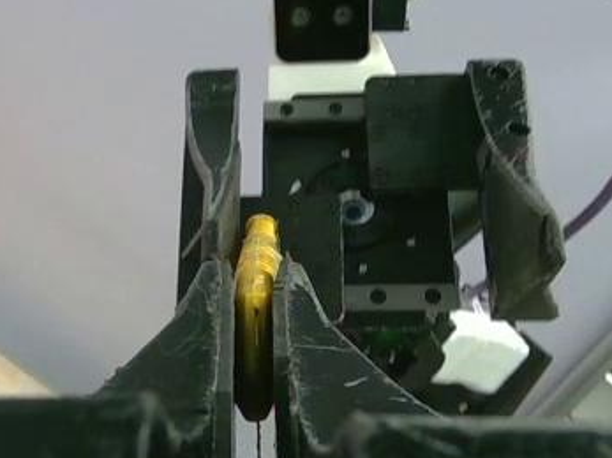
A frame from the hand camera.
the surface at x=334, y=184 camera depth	28.4 cm
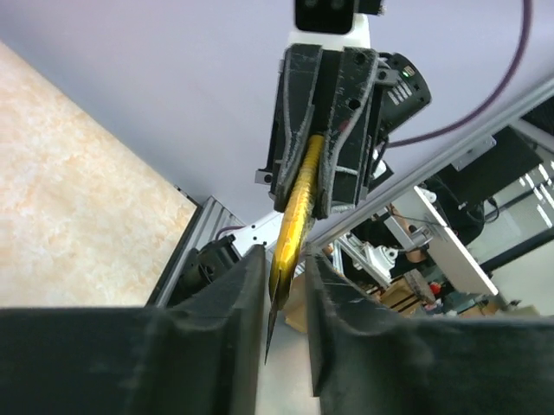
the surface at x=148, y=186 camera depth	75.2 cm
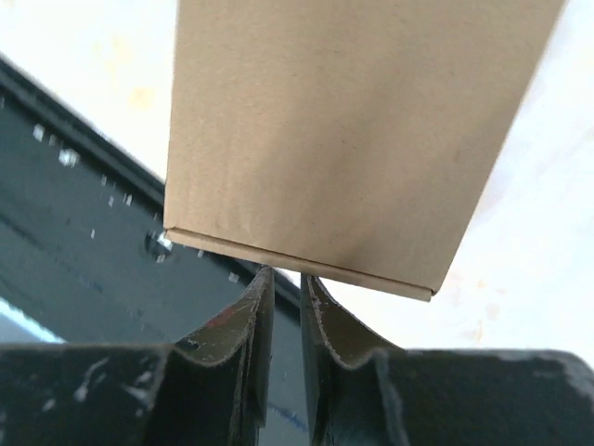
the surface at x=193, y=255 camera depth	20.2 cm
